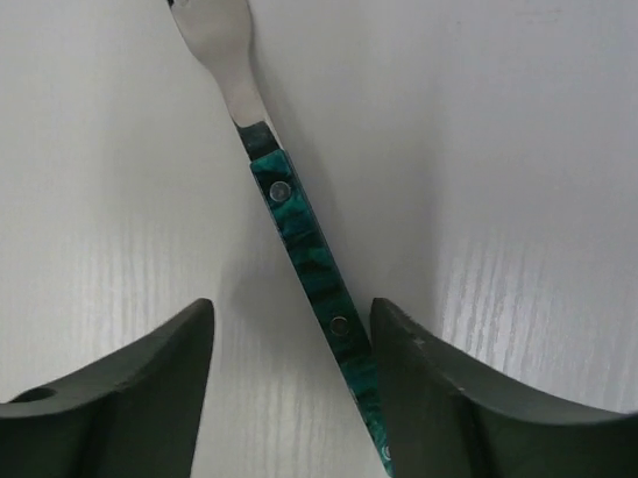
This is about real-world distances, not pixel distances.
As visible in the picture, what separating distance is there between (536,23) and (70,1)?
152 mm

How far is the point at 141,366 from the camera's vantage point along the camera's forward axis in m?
0.09

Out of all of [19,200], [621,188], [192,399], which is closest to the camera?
[192,399]

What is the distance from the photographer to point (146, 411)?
8.2cm

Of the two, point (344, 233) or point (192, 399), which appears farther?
point (344, 233)

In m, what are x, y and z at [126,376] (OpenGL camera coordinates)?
(-0.036, -0.026, -0.083)

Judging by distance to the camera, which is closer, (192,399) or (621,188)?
(192,399)

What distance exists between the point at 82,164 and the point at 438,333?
136 millimetres

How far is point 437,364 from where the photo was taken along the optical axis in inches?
3.65

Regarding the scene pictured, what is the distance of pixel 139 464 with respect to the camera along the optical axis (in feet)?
0.26

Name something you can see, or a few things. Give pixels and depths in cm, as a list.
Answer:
- fork (297,236): 14.4 cm

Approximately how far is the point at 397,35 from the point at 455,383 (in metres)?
0.11

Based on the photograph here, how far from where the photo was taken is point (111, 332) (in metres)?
0.16

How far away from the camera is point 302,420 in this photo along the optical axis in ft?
0.52

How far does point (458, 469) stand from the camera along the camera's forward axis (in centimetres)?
7.2

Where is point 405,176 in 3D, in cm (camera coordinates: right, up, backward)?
(2.7, 2.0, -14.6)

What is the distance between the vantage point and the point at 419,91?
0.14 meters

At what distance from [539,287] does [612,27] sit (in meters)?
0.08
